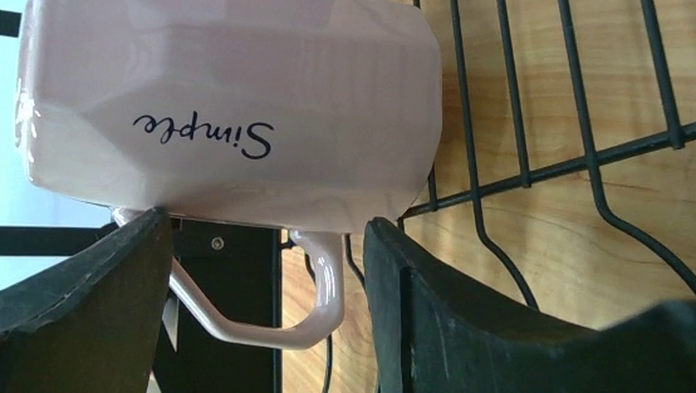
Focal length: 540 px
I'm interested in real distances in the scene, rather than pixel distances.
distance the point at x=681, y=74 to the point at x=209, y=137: 10.9 centimetres
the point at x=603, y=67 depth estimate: 14.5 centimetres
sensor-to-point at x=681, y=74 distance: 12.8 centimetres
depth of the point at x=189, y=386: 22.8 centimetres
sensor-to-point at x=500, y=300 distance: 9.1 centimetres
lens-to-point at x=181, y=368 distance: 22.8 centimetres
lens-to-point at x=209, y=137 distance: 12.8 centimetres
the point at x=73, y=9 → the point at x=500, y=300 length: 11.1 centimetres
